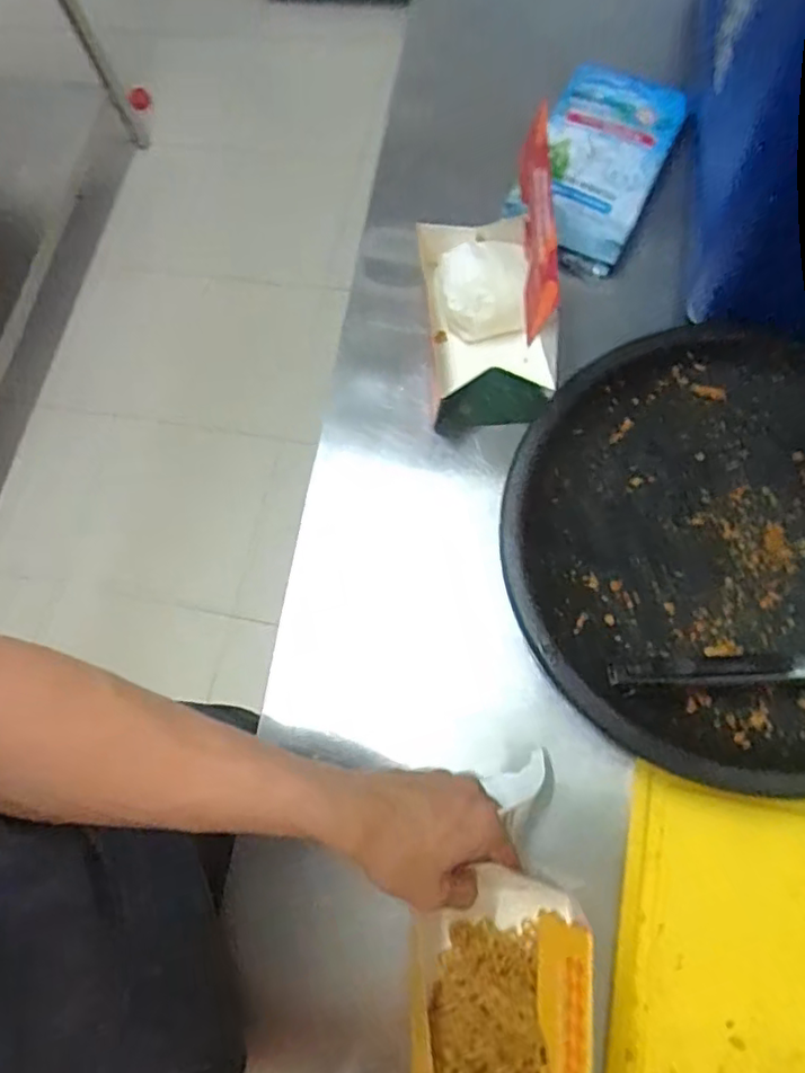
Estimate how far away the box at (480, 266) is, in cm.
56.2
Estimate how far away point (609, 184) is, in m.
0.644
